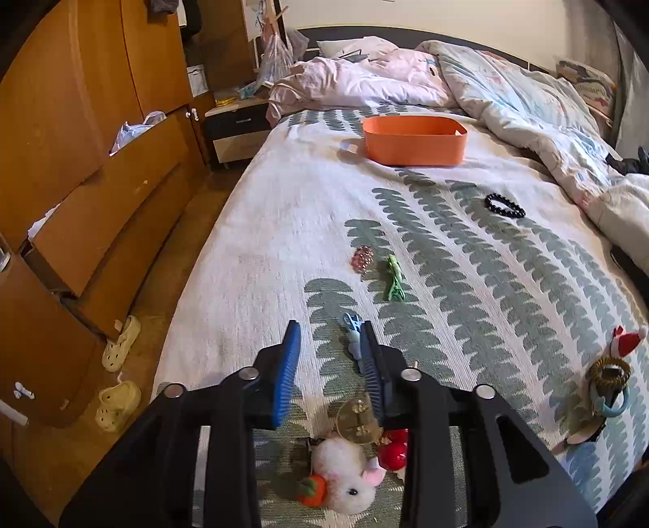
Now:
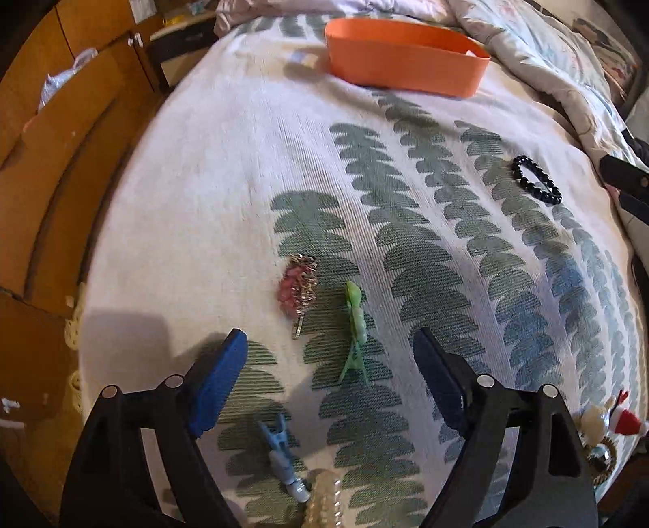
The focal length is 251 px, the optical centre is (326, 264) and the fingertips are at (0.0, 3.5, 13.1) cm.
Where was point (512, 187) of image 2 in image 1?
[485, 212]
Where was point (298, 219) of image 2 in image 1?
[359, 231]
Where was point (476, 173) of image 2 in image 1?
[461, 208]
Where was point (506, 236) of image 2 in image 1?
[481, 236]
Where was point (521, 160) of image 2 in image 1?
[491, 196]
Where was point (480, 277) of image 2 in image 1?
[463, 253]
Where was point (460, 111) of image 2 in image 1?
[450, 174]
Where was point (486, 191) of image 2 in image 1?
[467, 217]
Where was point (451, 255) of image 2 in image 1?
[444, 244]
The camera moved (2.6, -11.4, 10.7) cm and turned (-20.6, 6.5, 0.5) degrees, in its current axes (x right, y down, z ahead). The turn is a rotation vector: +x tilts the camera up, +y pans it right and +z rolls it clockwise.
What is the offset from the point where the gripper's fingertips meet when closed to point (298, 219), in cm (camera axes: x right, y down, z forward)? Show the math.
In image 1: (359, 231)
Lens distortion: small
With the camera's turn undone = (359, 231) rotated by (20.6, -6.5, -0.5) degrees = (332, 131)
Shift in y = 131 - 219 = -88 px
Pixels from centre = 131 - 264 = -133 px
Depth = (focal length * move down - pixels from centre * move ahead) / shift = (251 * (-11.4) - (-133) * 10.7) / (-88) = (-2861.4 - (-1423.1)) / (-88) = -1438.3 / (-88) = 16.3 cm
Right of the camera = (x - centre x) * depth / focal length = (298 - 326) * 16.3 / 251 = -1.8 cm
Down from the camera = (y - centre y) * depth / focal length = (219 - 264) * 16.3 / 251 = -2.9 cm
From the fingertips = (right, down, depth) - fingertips = (-1.8, -2.9, 16.3) - (0.0, 3.5, 13.1) = (-1.8, -6.4, 3.2) cm
If I closed now, would that point be between the fingertips? no
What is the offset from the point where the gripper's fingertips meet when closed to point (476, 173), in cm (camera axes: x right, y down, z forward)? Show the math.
In image 1: (461, 208)
Lens distortion: too large to triangulate
Depth: about 18.7 cm
Right of the camera: about 13.7 cm
Down from the camera: about -8.3 cm
From the fingertips = (right, down, depth) - fingertips = (13.7, -8.3, 18.7) - (0.0, 3.5, 13.1) = (13.7, -11.8, 5.6) cm
If I closed now, would that point be between the fingertips? no
